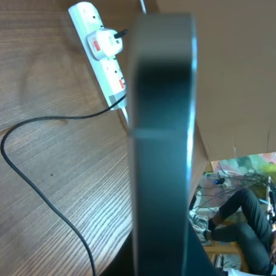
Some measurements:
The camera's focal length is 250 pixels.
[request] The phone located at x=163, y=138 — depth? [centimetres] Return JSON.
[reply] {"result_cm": 4.9}
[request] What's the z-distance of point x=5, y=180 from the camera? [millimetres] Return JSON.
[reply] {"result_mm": 330}
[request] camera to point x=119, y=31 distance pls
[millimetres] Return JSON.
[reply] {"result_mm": 593}
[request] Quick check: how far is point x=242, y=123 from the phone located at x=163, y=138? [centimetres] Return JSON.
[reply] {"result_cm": 85.0}
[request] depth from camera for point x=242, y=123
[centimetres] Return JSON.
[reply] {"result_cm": 82.1}
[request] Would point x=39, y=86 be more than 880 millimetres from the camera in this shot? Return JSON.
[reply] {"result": false}
